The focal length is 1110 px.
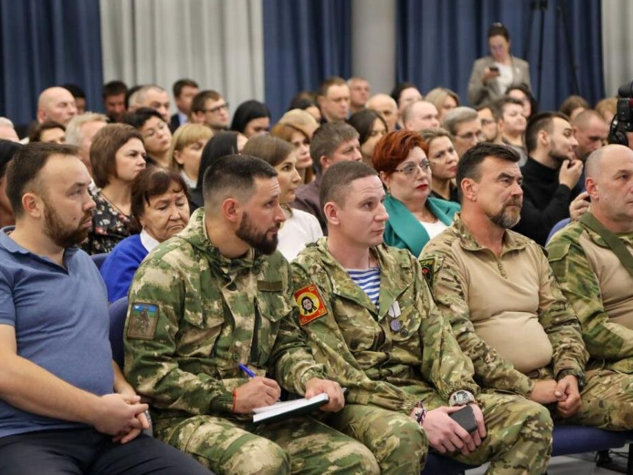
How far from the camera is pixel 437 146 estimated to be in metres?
4.85

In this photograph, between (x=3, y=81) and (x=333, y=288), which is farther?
(x=3, y=81)

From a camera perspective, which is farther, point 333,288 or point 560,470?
point 560,470

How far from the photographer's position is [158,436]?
113 inches

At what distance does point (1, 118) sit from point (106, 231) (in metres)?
1.06

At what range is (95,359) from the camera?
2753 millimetres

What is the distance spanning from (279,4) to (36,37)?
83.2 inches

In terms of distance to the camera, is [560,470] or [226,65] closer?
[560,470]

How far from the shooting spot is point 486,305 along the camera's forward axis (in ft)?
11.1

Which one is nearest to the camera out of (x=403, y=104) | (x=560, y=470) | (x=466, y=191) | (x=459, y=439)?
(x=459, y=439)

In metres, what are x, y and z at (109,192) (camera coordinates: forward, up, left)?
(4.52, 0.18, 0.84)

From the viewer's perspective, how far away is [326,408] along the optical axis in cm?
291

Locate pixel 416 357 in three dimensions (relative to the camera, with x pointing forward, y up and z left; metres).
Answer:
(3.21, -0.35, -0.29)

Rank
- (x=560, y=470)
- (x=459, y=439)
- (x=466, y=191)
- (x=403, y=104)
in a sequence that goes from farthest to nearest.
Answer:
(x=403, y=104) > (x=560, y=470) > (x=466, y=191) > (x=459, y=439)

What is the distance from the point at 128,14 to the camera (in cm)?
890

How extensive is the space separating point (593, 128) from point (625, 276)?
2289 millimetres

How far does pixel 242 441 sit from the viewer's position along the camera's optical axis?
8.95 ft

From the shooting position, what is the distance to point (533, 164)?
525 cm

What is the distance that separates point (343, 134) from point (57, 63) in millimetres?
4313

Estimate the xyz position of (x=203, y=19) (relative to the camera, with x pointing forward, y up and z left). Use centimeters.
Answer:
(917, 179, 93)

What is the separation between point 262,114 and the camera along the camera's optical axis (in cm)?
647

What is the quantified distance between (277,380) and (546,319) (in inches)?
36.3

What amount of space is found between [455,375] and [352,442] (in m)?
0.43
